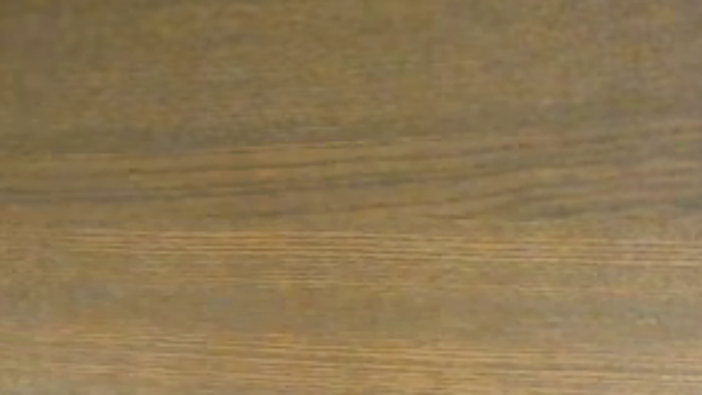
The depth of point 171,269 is 14 in.
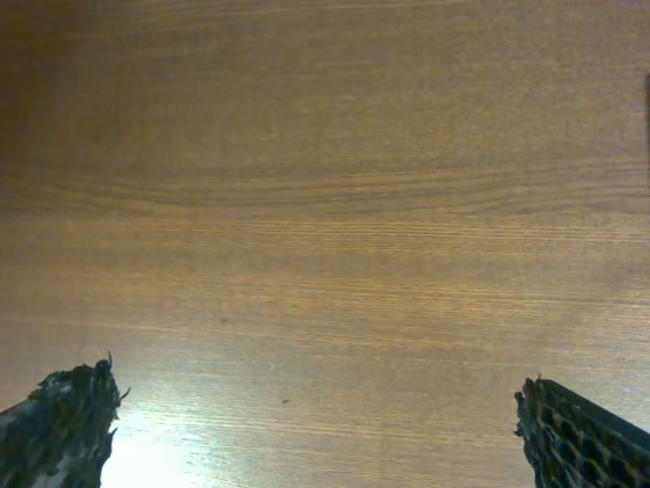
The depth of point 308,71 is 15 in.
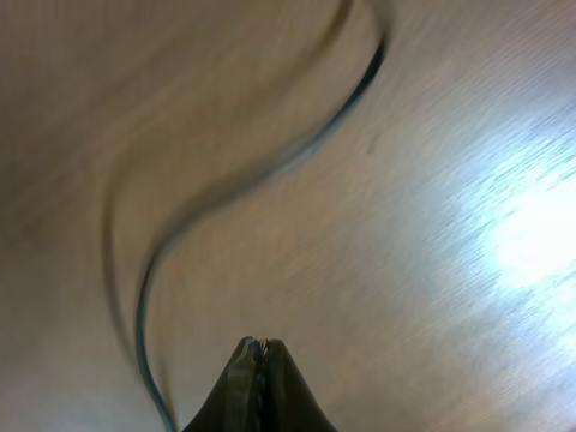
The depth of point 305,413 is 2 in.
